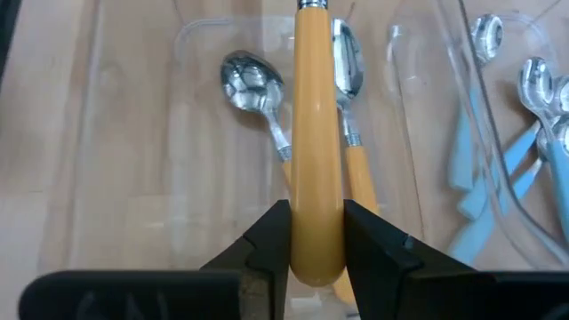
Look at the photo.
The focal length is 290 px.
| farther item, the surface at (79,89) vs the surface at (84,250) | The surface at (79,89). |
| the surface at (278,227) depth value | 0.08 m. |
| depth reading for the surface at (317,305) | 0.18 m. |
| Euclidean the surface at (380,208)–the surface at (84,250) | 0.19 m. |
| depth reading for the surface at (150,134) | 0.20 m. |
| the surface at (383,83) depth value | 0.22 m. |
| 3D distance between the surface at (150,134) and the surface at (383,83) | 0.18 m. |
